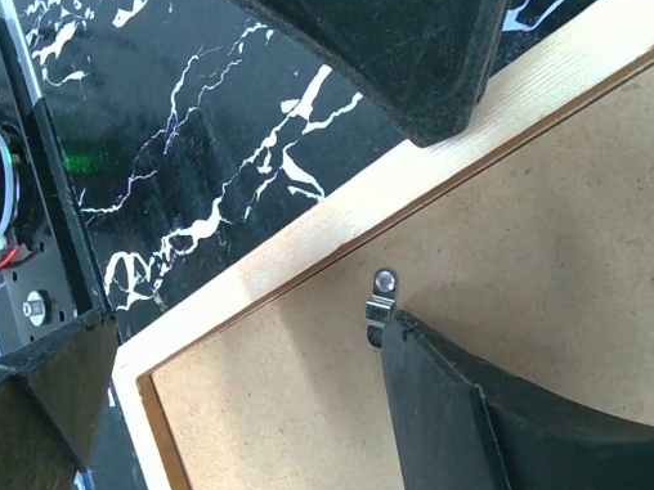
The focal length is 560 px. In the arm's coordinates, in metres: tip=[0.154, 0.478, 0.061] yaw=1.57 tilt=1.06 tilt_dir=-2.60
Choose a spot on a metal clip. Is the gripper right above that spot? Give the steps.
Metal clip: at (384, 284)
Going straight down, the gripper lands at: (314, 310)
Gap right in the image ≈ 0.025 m
Gap up in the image ≈ 0.009 m
Image right, in the arm's axes = (cos(yaw), sin(yaw)) = (cos(1.57), sin(1.57)) = (0.001, 1.000)
Image up, in the arm's axes = (-sin(yaw), cos(yaw)) = (-1.000, 0.001)
Move = gap right · image right + gap up · image up = 0.025 · (0.001, 1.000) + 0.009 · (-1.000, 0.001) = (-0.009, 0.025) m
New position = tip + move = (0.154, 0.478) + (-0.009, 0.025) = (0.145, 0.503) m
Length of the move = √((-0.009)² + 0.025²) = 0.027 m
Lined up (within 0.02 m)? 0.027 ≥ 0.02, so no
